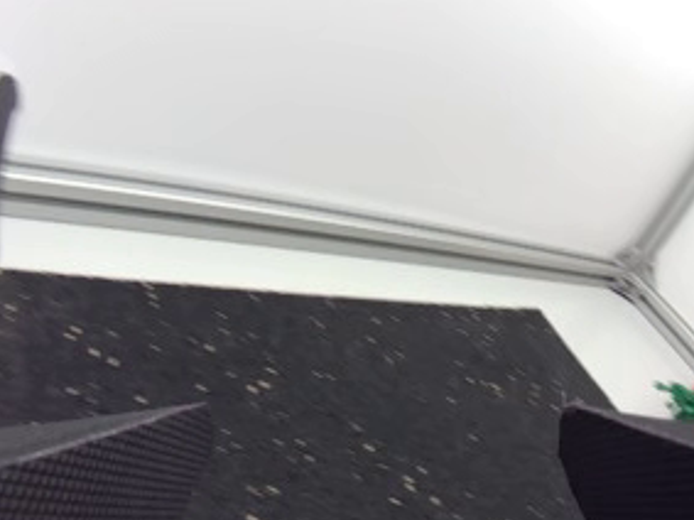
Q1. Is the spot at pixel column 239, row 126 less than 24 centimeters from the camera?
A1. no

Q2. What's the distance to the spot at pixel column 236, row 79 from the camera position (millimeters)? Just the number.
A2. 470

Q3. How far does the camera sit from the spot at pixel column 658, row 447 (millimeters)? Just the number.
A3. 55

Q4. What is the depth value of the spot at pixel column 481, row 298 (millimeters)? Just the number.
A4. 650

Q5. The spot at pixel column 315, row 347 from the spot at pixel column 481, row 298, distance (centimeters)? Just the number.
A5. 29.0

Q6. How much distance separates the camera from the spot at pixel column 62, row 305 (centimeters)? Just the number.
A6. 34.4

